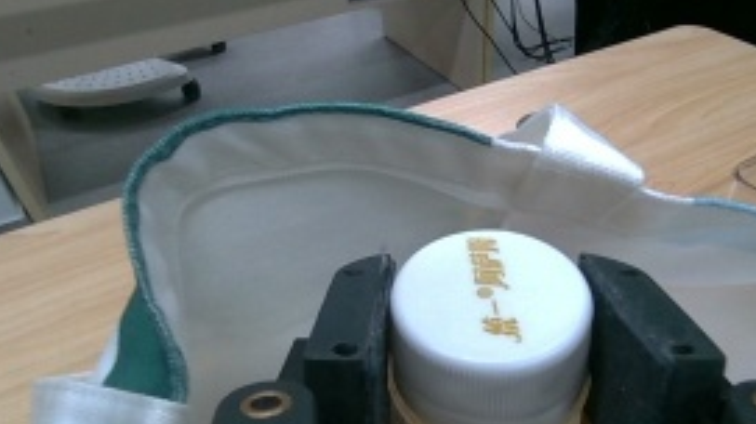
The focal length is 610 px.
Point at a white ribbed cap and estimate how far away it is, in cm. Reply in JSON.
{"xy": [492, 308], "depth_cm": 8.6}
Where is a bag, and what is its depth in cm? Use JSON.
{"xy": [291, 191], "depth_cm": 15.9}
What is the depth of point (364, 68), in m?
1.926
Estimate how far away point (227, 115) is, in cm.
13.9
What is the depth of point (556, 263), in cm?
9.4
